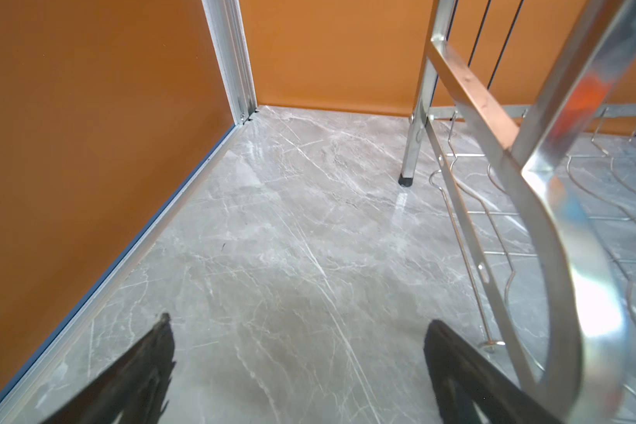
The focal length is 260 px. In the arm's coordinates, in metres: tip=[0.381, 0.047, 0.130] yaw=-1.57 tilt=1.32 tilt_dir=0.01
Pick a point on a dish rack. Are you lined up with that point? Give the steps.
Dish rack: at (564, 202)
Going straight down, the gripper lands at: (309, 415)
Offset right in the image ≈ 0.093 m
Offset up in the image ≈ 0.026 m
Image right, in the arm's axes = (cos(yaw), sin(yaw)) = (cos(-1.57), sin(-1.57)) = (0.001, -1.000)
Image up, in the arm's axes = (-sin(yaw), cos(yaw)) = (1.000, 0.001)
Move = offset right * image right + offset up * image up = 0.093 * (0.001, -1.000) + 0.026 * (1.000, 0.001) = (0.026, -0.093) m
Goal = tip + move = (0.381, 0.047) + (0.026, -0.093) = (0.407, -0.046) m
Length of the move = sqrt(0.026^2 + (-0.093)^2) = 0.097 m
Lined up (within 0.02 m)? 0.097 >= 0.02, so no
